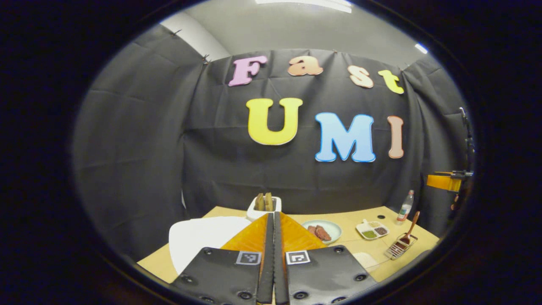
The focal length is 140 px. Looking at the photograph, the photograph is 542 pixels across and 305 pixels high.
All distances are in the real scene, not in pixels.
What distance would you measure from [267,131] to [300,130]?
19.4 cm

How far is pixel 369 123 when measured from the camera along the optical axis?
66.1 cm

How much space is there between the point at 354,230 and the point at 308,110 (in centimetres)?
81.5

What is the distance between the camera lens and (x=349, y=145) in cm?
69.5

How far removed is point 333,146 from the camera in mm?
723

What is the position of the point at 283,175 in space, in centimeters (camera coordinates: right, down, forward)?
(6.7, 14.1, 78.8)

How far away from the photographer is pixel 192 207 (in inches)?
35.88

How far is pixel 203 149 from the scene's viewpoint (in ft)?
2.81

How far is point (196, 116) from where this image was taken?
0.86 m

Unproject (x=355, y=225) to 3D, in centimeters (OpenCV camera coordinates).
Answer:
(45.6, 43.3, 53.2)

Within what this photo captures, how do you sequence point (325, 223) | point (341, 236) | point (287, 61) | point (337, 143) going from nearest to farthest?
point (341, 236), point (325, 223), point (337, 143), point (287, 61)

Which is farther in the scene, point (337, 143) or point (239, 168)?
point (239, 168)

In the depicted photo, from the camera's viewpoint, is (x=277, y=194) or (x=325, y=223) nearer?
(x=325, y=223)

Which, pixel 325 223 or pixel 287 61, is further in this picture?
pixel 287 61

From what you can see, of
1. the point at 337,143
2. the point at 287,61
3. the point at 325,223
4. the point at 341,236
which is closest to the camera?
the point at 341,236

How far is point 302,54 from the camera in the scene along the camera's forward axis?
772 millimetres

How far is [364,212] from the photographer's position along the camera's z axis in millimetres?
652

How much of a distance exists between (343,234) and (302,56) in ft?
4.41

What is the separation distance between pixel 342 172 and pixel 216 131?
0.85m

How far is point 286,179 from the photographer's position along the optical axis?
78.5 centimetres

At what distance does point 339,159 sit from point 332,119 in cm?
26.5

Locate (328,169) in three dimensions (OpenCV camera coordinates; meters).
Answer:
(0.332, 0.099, 0.731)

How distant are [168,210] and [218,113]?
87.4 centimetres
